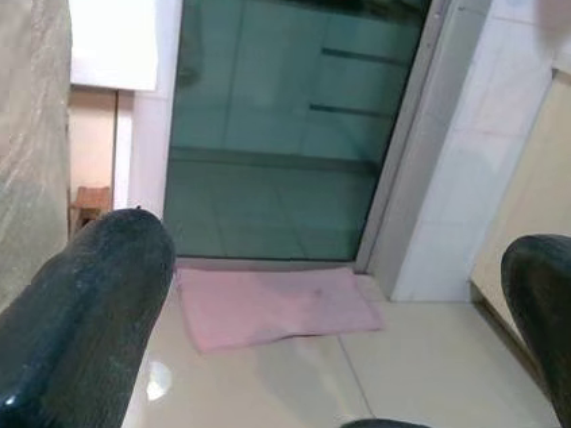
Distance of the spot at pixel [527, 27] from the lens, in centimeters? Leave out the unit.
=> 115.4
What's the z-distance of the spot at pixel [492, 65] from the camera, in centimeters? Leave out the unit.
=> 119.1
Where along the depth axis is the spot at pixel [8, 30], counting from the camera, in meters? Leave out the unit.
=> 0.202
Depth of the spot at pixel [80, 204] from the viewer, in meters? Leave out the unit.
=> 0.628
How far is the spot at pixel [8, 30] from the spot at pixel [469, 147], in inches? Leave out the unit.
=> 48.7
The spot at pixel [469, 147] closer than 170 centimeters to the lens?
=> Yes.
